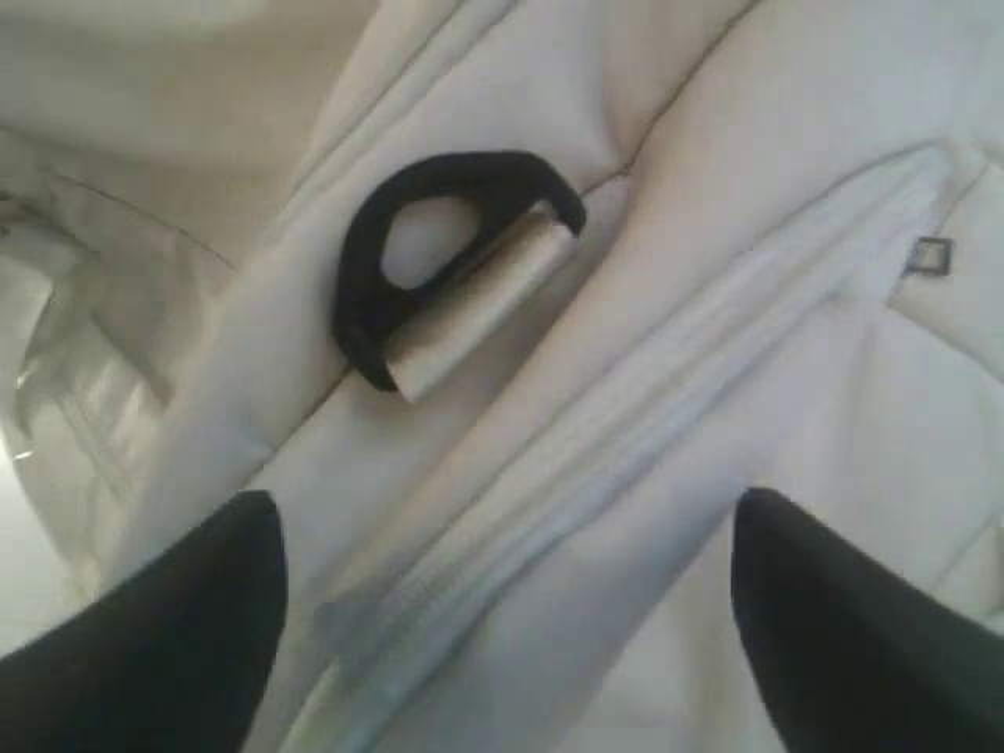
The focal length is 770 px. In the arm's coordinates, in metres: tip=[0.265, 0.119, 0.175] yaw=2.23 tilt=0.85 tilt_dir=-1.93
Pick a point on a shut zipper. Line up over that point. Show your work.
Shut zipper: at (628, 424)
Going straight down, the gripper lands at: (510, 560)
Gap right in the picture ≈ 0.020 m
Gap up in the picture ≈ 0.019 m
Picture right, in the arm's axes = (cos(yaw), sin(yaw)) = (cos(2.23), sin(2.23)) = (-0.612, 0.790)
Picture up, in the arm's axes = (-sin(yaw), cos(yaw)) = (-0.790, -0.612)
Move = gap right × picture right + gap up × picture up = 0.020 × (-0.612, 0.790) + 0.019 × (-0.790, -0.612) = (-0.027, 0.004) m
New position = tip + move = (0.265, 0.119) + (-0.027, 0.004) = (0.238, 0.123) m
Distance to move = √((-0.027)² + 0.004²) = 0.027 m
Already lined up (within 0.02 m)? 0.027 ≥ 0.02, so no
